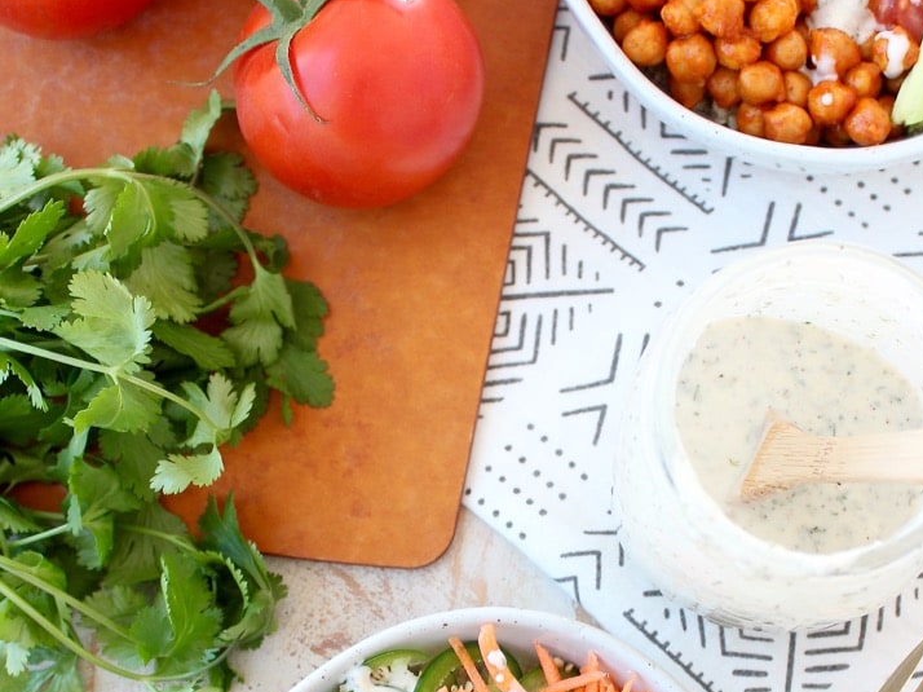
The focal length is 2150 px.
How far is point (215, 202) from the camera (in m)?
0.604
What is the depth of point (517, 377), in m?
0.613
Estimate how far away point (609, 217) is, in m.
0.618
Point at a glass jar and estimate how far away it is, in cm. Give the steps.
Position in the image: (701, 523)
Edges: (690, 605), (896, 261)
Size in pixels = √((896 − 690)² + (605 − 261)²) = 401 px
Real size ≈ 10.0 cm
Distance from the camera = focal length × real size ÷ size in pixels = 2150 × 10.0 ÷ 401 = 53.6 cm
